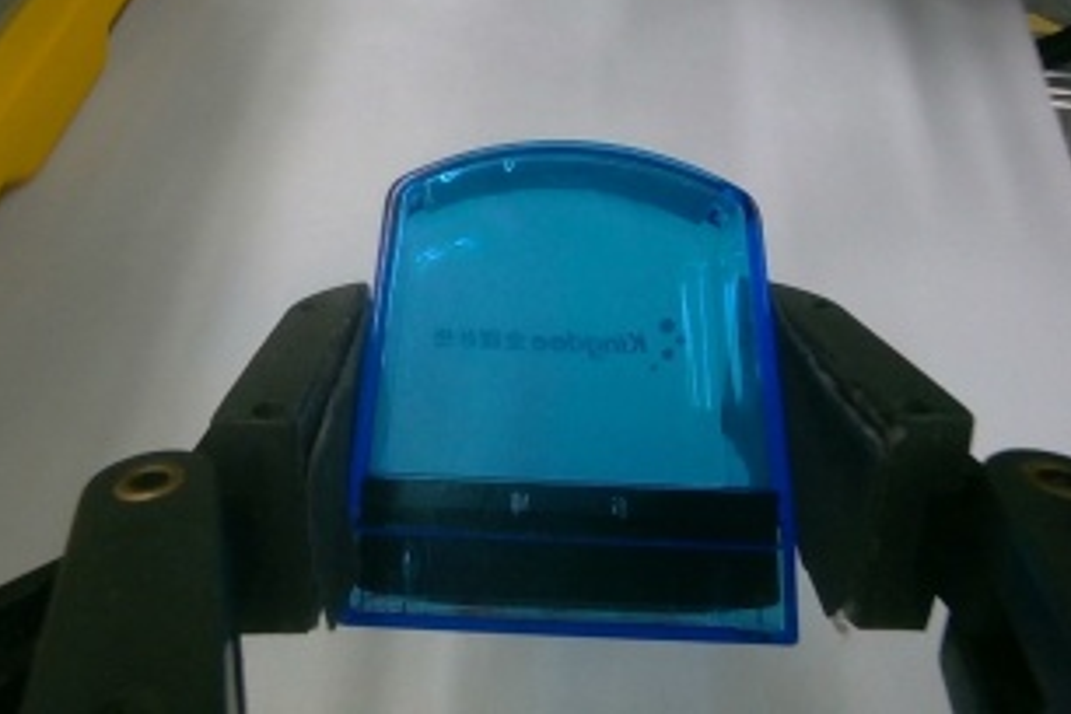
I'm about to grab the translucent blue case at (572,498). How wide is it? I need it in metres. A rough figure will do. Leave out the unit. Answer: 0.04
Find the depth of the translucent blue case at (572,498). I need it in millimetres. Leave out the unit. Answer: 76
